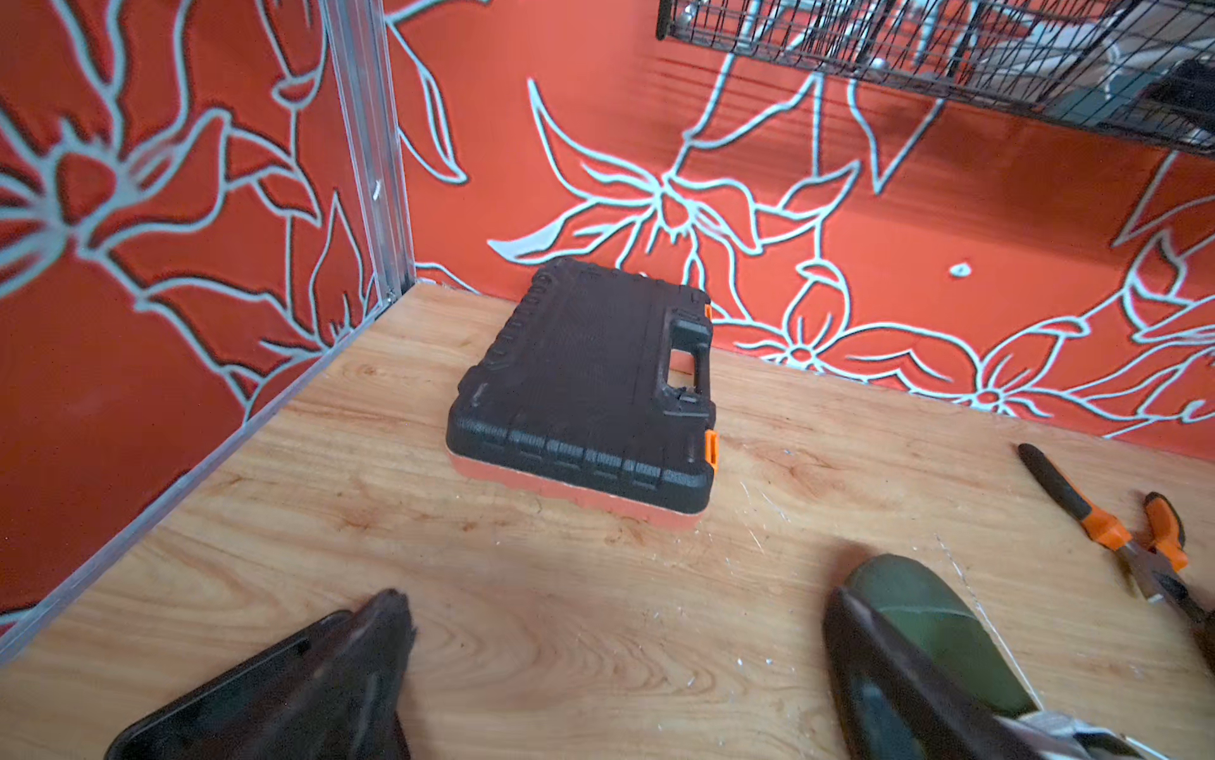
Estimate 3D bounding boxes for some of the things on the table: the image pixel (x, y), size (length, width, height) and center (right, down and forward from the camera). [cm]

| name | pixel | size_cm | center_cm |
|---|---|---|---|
| black plastic tool case | [598, 380] | [24.5, 18.3, 6.1] | [-0.2, -0.5, 38.7] |

